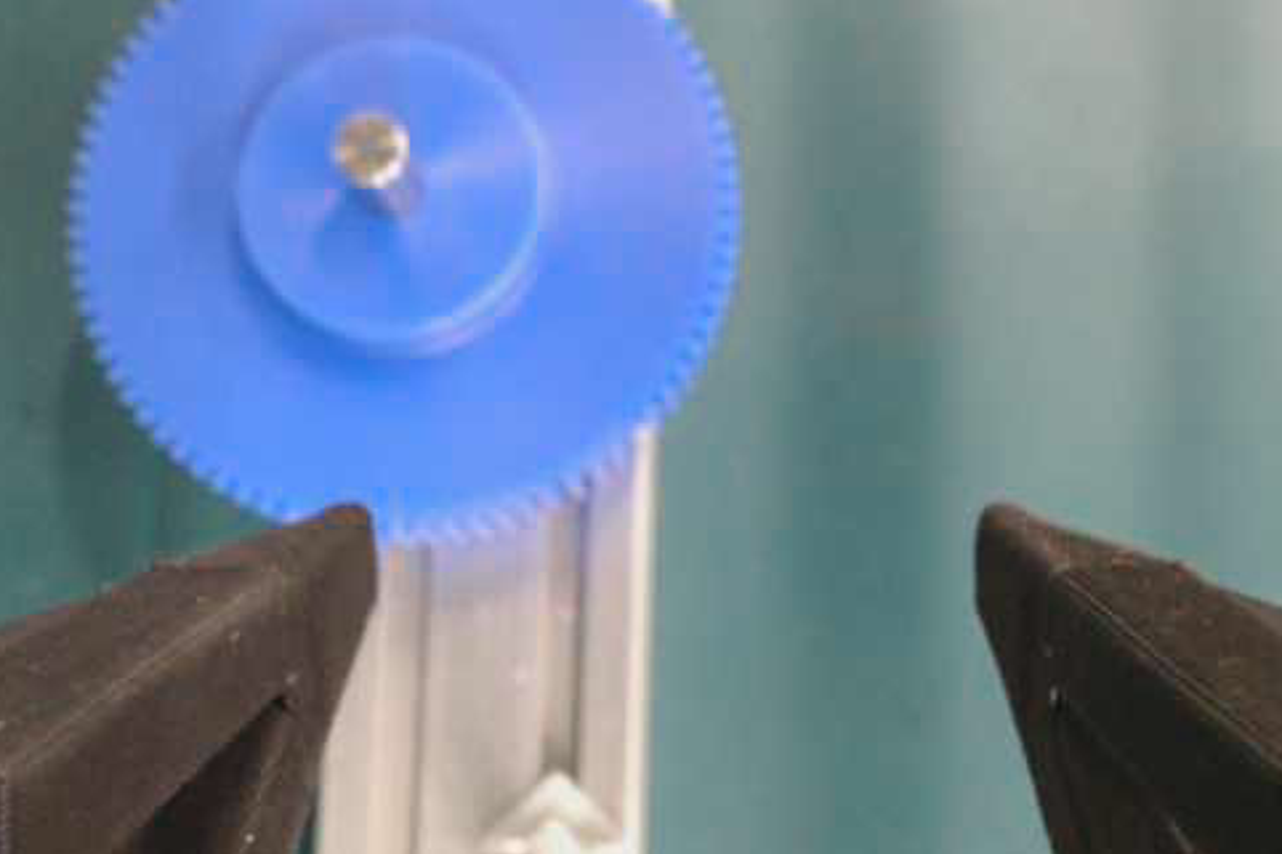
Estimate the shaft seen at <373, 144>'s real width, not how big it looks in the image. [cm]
Maybe 1.2 cm.
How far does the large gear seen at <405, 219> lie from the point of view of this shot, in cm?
The camera is 29.6 cm from the large gear seen at <405, 219>.
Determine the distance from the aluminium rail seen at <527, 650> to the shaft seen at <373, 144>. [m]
Looks like 0.103 m.
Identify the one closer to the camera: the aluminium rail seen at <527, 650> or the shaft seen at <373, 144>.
It's the shaft.
